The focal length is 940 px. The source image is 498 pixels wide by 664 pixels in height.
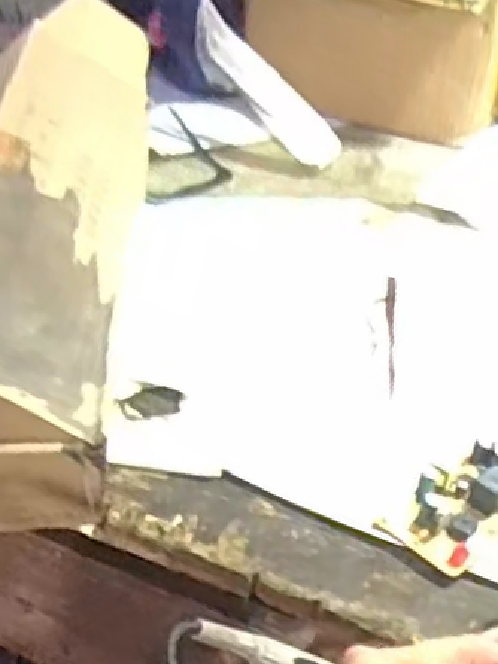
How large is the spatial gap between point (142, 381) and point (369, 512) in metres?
0.153

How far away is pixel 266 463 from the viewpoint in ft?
1.575

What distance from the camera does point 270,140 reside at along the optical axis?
789mm

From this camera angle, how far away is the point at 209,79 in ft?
2.708

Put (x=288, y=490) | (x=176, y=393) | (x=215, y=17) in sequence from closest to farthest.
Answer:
(x=288, y=490)
(x=176, y=393)
(x=215, y=17)

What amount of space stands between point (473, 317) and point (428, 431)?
0.393 feet

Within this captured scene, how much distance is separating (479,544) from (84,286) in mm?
239

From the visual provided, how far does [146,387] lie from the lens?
52.5cm

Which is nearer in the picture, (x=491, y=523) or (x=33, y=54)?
(x=491, y=523)

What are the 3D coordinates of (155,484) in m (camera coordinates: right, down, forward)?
(-0.047, 0.077, 0.464)

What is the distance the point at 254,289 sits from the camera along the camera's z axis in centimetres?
61.6

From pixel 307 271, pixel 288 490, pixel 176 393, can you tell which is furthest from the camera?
pixel 307 271

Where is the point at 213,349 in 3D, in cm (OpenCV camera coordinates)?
(-2.1, 1.1, 55.8)

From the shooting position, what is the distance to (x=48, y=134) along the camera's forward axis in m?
0.581

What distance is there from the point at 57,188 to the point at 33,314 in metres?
0.110

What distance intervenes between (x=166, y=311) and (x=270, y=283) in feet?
0.267

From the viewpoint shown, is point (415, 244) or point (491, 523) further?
point (415, 244)

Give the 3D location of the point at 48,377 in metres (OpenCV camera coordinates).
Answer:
(-0.092, 0.021, 0.429)

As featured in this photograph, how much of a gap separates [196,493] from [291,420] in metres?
0.076

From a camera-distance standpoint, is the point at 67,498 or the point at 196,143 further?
the point at 196,143

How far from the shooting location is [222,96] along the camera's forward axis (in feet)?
2.704

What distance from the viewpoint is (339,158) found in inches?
30.21

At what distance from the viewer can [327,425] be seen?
50.8 cm
